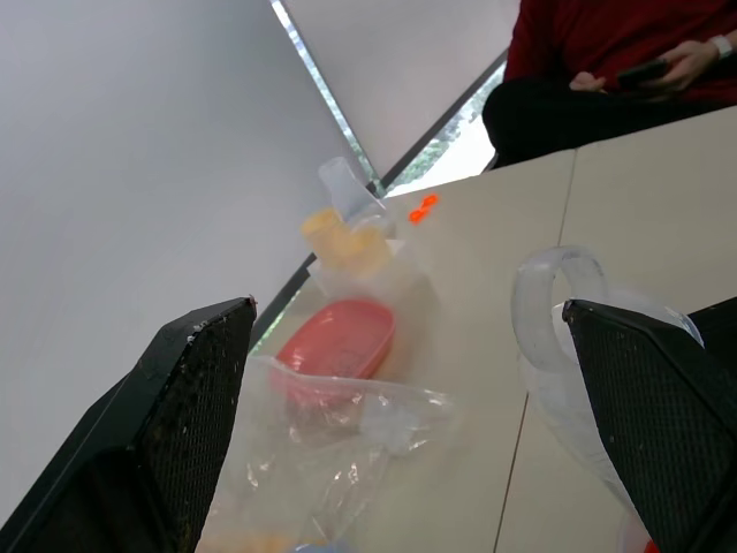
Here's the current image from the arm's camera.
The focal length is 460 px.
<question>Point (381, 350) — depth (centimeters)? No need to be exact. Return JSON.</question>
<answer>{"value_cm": 45}</answer>
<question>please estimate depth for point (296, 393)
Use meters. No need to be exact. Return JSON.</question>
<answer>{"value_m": 0.41}</answer>
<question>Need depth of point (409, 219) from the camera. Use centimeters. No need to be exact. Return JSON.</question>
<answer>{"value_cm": 69}</answer>
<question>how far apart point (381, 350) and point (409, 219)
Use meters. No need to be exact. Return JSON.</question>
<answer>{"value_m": 0.29}</answer>
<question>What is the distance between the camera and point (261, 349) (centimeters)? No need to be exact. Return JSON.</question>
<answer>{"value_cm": 62}</answer>
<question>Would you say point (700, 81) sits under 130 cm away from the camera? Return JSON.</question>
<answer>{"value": true}</answer>
